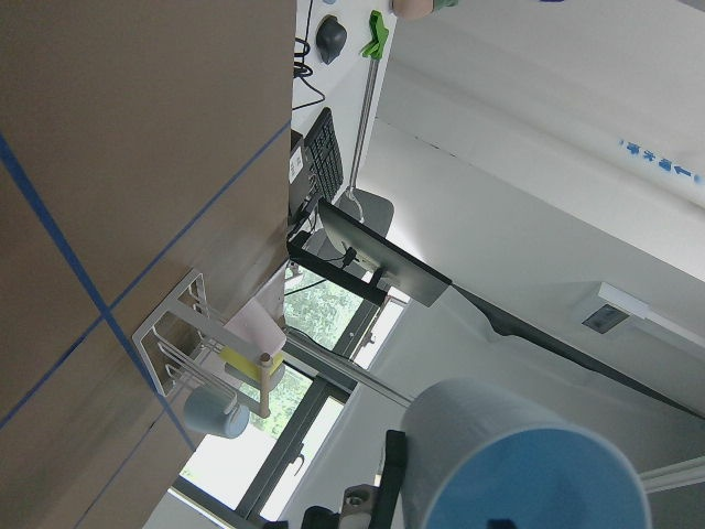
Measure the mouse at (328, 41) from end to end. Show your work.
Actual span ≈ 7.7 cm
Edge pixels: (321, 58), (338, 21)
Span in the image = √((338 − 321)² + (58 − 21)²) = 41 px
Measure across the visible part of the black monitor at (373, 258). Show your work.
Actual span ≈ 31.5 cm
Edge pixels: (323, 227), (435, 298)
Span in the image = √((435 − 323)² + (298 − 227)²) = 133 px
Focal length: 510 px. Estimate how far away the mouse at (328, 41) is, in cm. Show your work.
Distance from the camera = focal length × actual span / span in the image = 510 × 7.7 / 41 = 95.8 cm
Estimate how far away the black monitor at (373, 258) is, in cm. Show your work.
Distance from the camera = focal length × actual span / span in the image = 510 × 31.5 / 133 = 120.8 cm
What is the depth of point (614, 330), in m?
2.585
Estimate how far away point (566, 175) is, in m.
2.361
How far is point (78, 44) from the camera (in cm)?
38.0
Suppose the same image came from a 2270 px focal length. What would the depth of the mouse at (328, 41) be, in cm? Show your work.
Distance from the camera = focal length × actual span / span in the image = 2270 × 7.7 / 41 = 426.3 cm
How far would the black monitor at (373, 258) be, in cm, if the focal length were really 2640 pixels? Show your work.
Distance from the camera = focal length × actual span / span in the image = 2640 × 31.5 / 133 = 625.3 cm
